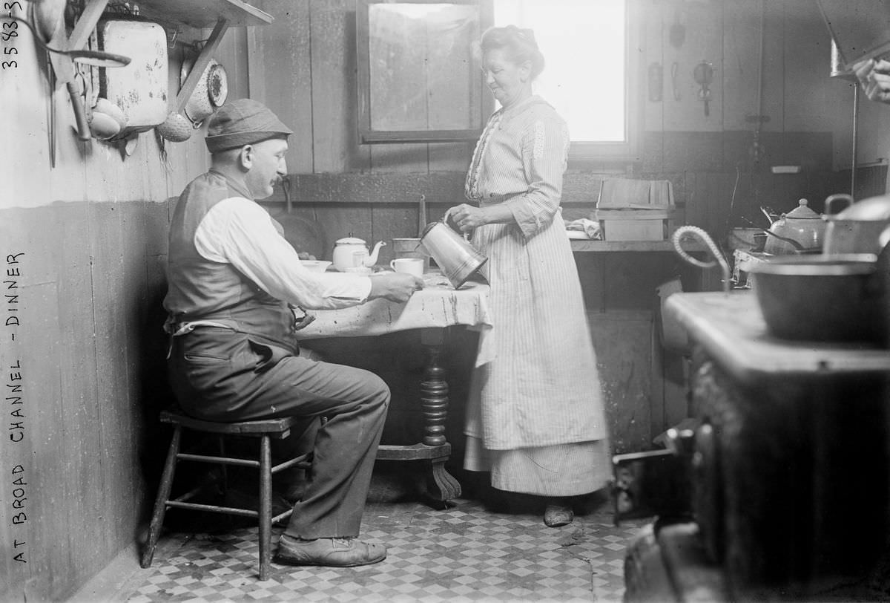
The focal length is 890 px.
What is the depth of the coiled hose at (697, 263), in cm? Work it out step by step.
Edge pixels: (672, 235), (731, 281)
Real size ≈ 15.8 cm
Size in pixels = √((731 - 672)² + (281 - 235)²) = 75 px
Depth = focal length × real size / size in pixels = 890 × 15.8 / 75 = 187.5 cm
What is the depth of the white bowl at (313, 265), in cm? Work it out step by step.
Edge pixels: (299, 262), (330, 264)
Real size ≈ 13.3 cm
Size in pixels = √((330 - 299)² + (264 - 262)²) = 31 px
Depth = focal length × real size / size in pixels = 890 × 13.3 / 31 = 381.8 cm
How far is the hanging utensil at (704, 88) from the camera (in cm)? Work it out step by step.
Edge pixels: (708, 61), (704, 116)
Real size ≈ 27.1 cm
Size in pixels = √((708 - 704)² + (116 - 61)²) = 55 px
Depth = focal length × real size / size in pixels = 890 × 27.1 / 55 = 438.5 cm
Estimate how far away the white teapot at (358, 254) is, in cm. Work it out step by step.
Edge pixels: (334, 246), (384, 246)
Real size ≈ 21.7 cm
Size in pixels = 384 - 334 = 50 px
Depth = focal length × real size / size in pixels = 890 × 21.7 / 50 = 386.3 cm
